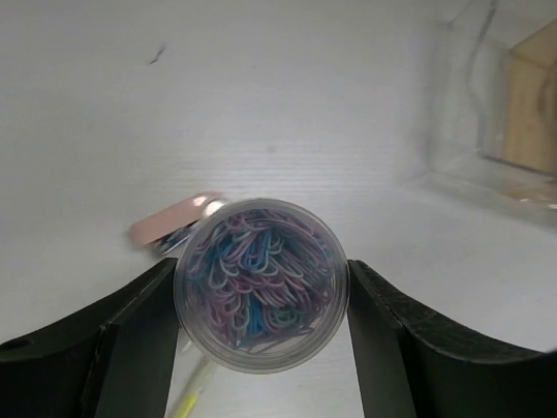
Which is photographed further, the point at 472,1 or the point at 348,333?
the point at 472,1

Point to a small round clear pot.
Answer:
[260,303]

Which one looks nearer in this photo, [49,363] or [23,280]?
[49,363]

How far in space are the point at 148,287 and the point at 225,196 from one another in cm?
18.9

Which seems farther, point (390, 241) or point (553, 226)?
point (553, 226)

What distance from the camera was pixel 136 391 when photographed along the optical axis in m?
0.10

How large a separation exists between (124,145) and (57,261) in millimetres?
88

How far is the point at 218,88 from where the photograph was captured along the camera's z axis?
308 mm

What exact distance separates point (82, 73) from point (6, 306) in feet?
0.53

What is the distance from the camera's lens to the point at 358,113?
343 millimetres

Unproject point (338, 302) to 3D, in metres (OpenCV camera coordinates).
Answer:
(0.021, 0.033, 0.142)

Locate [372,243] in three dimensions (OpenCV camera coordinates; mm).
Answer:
(77, 28, 330)

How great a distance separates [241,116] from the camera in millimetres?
311

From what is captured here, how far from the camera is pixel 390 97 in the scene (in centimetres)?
35.5

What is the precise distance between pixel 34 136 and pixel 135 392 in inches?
9.00

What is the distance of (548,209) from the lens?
0.40m

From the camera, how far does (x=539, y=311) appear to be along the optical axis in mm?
376

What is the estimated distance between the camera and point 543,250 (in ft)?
1.27
